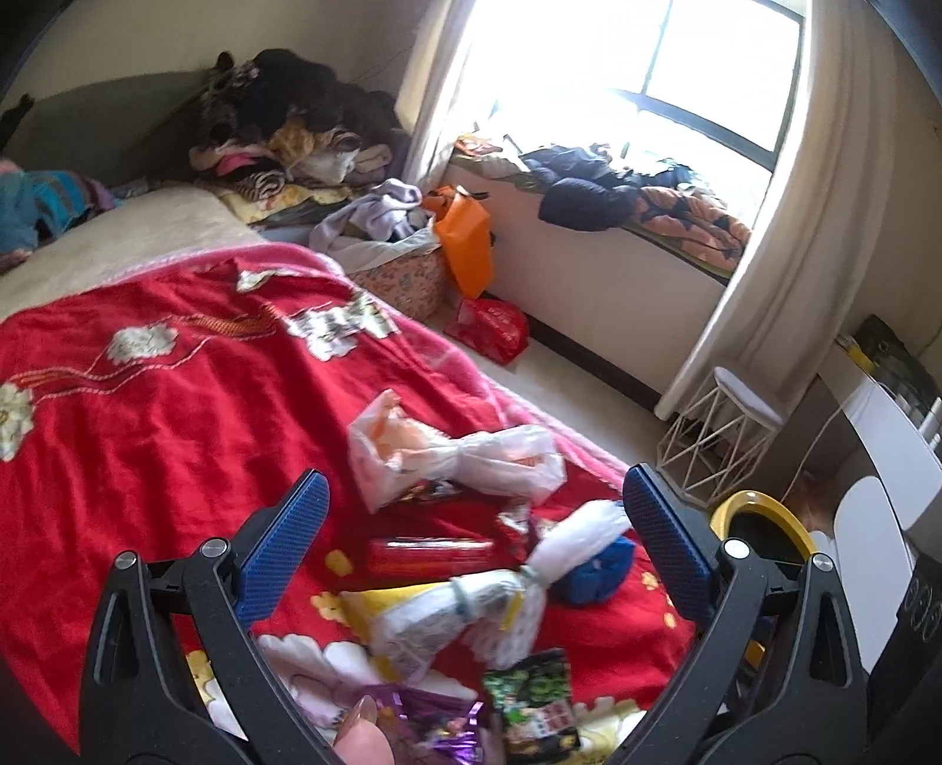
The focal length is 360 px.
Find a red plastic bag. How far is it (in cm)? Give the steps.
Pixel: (492, 328)
Edges: (459, 307), (526, 346)
Apparent span = sqrt((526 - 459)**2 + (346 - 307)**2) = 78 px
Actual span ~ 33.0 cm
Depth = focal length * actual span / apparent span = 360 * 33.0 / 78 = 152.3 cm
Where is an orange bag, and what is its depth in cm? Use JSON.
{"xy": [463, 221], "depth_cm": 134.3}
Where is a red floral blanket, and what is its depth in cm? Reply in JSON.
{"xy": [168, 402], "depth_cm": 24.3}
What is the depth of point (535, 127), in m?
1.78
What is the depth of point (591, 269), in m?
1.42
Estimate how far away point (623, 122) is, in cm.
161.3
